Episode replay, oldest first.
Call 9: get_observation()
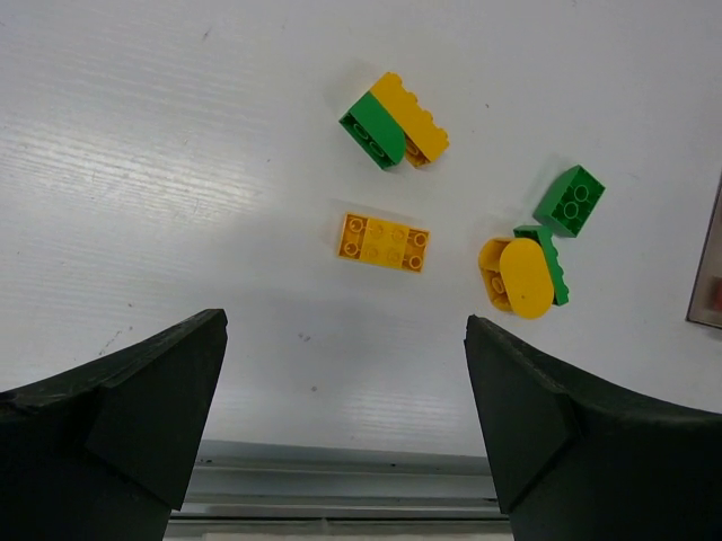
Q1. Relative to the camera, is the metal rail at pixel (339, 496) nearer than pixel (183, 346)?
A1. No

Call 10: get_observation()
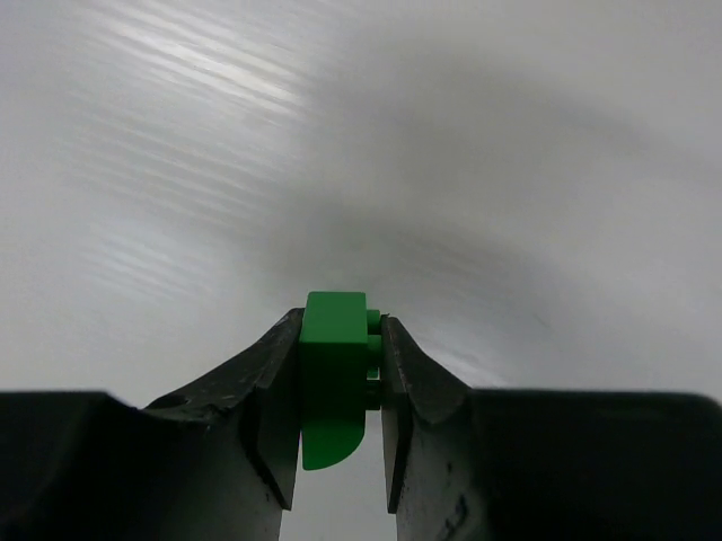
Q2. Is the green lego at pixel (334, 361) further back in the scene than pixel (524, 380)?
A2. No

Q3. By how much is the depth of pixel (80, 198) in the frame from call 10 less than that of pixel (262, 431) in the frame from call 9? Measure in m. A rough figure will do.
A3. 0.15

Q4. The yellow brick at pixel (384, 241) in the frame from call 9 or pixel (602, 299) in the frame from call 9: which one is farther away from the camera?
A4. pixel (602, 299) in the frame from call 9

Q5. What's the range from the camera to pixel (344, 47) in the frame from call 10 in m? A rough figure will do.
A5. 0.15

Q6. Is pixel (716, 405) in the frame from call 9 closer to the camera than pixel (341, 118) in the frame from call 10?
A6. No

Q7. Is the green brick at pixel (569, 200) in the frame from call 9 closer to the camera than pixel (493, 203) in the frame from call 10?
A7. No

